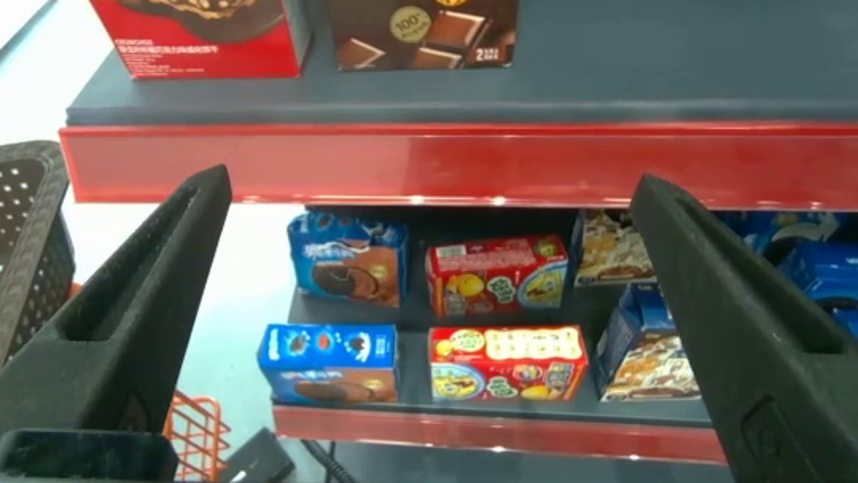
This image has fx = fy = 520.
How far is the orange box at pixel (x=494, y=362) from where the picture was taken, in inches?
I'd say 19.9 in.
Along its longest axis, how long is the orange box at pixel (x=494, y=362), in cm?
Best guess, 14.8 cm.
